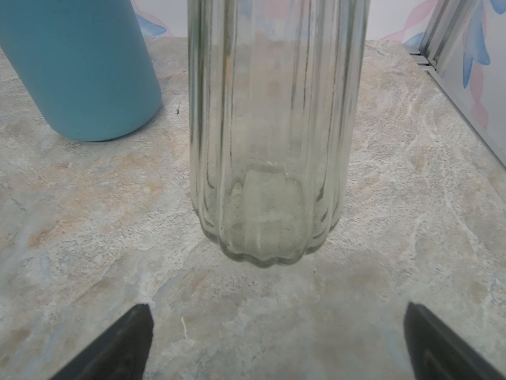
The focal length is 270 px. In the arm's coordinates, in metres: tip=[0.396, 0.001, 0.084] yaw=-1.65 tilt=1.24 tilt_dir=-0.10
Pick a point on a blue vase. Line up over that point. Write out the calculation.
Blue vase: at (52, 30)
Spot straight below the gripper: (267, 364)
Offset right in the image ≈ -0.148 m
Offset up in the image ≈ 0.155 m
Image right, in the arm's axes = (cos(yaw), sin(yaw)) = (cos(-1.65), sin(-1.65)) = (-0.079, -0.997)
Image up, in the arm's axes = (-sin(yaw), cos(yaw)) = (0.997, -0.079)
Move = offset right * image right + offset up * image up = -0.148 * (-0.079, -0.997) + 0.155 * (0.997, -0.079) = (0.166, 0.135) m
New position = tip + move = (0.396, 0.001) + (0.166, 0.135) = (0.562, 0.136) m
Distance to move = sqrt(0.166^2 + 0.135^2) = 0.214 m
Already lined up (within 0.02 m)? 0.214 >= 0.02, so no
